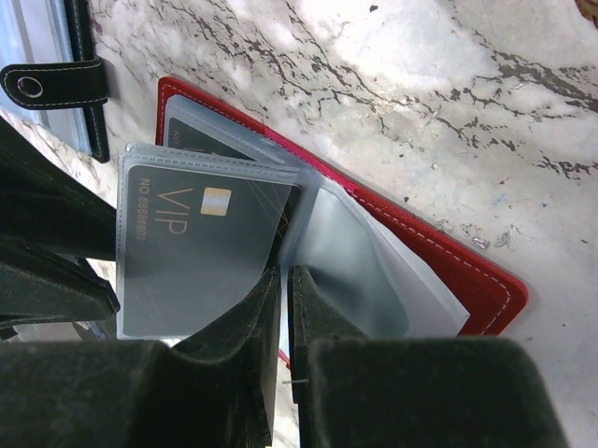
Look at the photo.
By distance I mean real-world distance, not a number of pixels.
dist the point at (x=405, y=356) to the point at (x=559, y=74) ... 8 centimeters
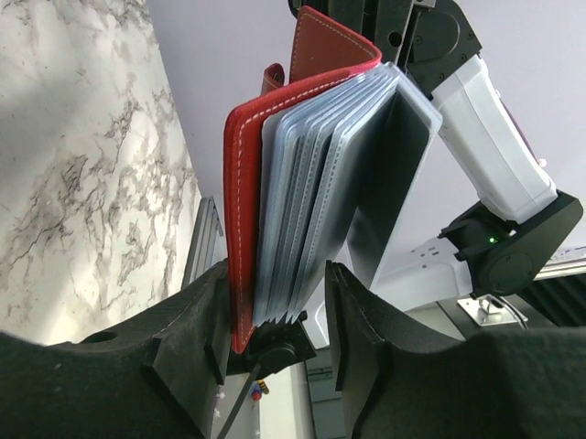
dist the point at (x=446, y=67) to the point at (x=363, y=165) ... 22 centimeters
